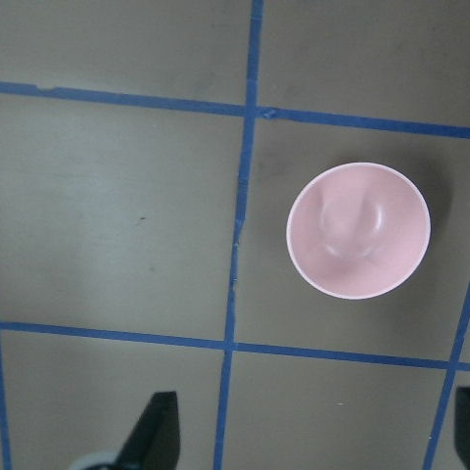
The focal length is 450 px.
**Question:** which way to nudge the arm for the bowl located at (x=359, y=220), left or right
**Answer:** Right.

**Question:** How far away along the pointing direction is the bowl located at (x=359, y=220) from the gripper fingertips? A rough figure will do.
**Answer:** 0.28 meters.

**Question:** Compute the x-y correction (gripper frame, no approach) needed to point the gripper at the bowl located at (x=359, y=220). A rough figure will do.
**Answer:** 0.06 meters right and 0.04 meters up.

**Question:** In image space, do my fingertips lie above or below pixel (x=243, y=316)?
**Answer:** Below.

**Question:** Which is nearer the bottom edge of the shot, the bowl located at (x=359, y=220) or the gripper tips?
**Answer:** The gripper tips.

